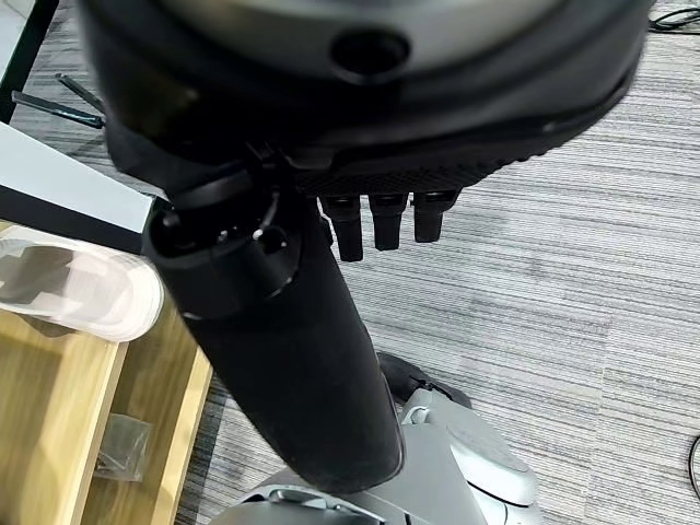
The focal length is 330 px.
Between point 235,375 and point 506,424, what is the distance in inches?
21.11

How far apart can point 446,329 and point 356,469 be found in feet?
1.521

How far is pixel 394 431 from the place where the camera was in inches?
4.03

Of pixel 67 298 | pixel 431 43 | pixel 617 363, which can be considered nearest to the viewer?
pixel 431 43

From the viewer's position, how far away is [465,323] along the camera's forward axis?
20.71 inches

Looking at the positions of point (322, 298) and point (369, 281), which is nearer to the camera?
point (322, 298)

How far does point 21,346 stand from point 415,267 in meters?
0.526

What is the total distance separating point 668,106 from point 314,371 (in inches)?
28.87

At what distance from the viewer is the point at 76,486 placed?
1.086 ft

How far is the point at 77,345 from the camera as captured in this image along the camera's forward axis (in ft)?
1.176

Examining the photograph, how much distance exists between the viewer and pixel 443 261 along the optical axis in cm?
55.1

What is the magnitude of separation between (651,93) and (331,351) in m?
0.731

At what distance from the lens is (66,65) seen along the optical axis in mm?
820

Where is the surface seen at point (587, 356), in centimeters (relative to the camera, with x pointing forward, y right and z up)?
(48.3, 34.7, -12.5)

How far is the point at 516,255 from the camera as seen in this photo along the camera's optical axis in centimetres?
52.7

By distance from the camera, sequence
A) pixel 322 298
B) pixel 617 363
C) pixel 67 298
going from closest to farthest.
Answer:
1. pixel 322 298
2. pixel 67 298
3. pixel 617 363

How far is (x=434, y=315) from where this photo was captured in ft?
1.765

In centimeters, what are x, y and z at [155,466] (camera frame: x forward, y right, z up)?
(49.0, -28.7, -29.1)

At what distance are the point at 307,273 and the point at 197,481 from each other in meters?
0.680

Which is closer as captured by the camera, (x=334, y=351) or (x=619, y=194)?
(x=334, y=351)

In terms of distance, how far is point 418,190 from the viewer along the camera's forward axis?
73mm

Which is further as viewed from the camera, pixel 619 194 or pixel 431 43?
pixel 619 194

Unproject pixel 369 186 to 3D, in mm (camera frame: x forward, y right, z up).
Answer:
(65, 4, 17)
